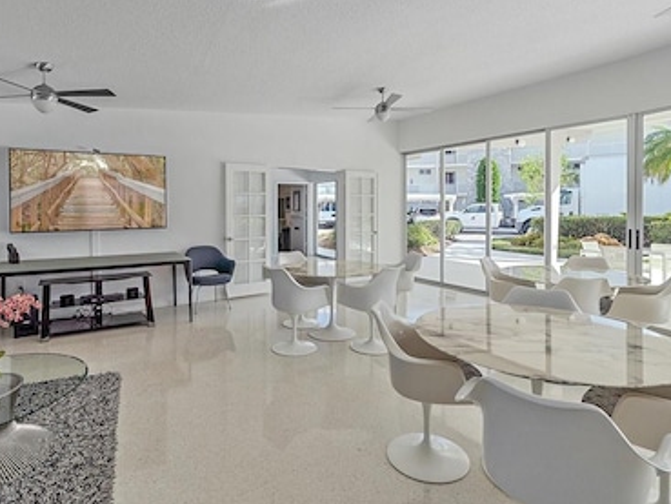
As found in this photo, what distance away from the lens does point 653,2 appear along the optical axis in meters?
3.12

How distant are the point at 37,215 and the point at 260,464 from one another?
4.40 meters

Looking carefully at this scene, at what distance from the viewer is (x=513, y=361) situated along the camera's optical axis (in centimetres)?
192

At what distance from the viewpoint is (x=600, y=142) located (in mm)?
5205

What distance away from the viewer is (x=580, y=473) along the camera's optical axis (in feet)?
4.57

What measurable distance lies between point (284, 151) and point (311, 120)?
705 millimetres

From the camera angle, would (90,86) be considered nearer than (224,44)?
No

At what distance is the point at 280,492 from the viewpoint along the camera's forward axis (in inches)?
89.4

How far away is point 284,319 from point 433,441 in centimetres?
294

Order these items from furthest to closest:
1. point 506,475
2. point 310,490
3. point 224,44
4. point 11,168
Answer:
point 11,168, point 224,44, point 310,490, point 506,475

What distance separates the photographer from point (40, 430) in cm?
276

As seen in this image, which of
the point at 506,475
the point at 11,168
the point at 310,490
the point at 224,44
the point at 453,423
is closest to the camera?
the point at 506,475

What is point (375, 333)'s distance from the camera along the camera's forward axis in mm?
4670

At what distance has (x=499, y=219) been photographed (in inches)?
259

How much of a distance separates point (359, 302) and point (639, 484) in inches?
107

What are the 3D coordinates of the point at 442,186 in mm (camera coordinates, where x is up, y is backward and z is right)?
(1124, -7338, 1756)

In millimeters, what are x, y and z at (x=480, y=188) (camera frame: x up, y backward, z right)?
(999, -6716, 2175)

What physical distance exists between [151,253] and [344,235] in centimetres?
306

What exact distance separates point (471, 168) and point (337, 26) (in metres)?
4.21

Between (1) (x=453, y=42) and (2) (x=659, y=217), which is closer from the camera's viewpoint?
(1) (x=453, y=42)

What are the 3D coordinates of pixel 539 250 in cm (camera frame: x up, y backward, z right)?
(7, -602, 268)

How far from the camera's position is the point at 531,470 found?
57.8 inches

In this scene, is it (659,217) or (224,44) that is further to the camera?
(659,217)
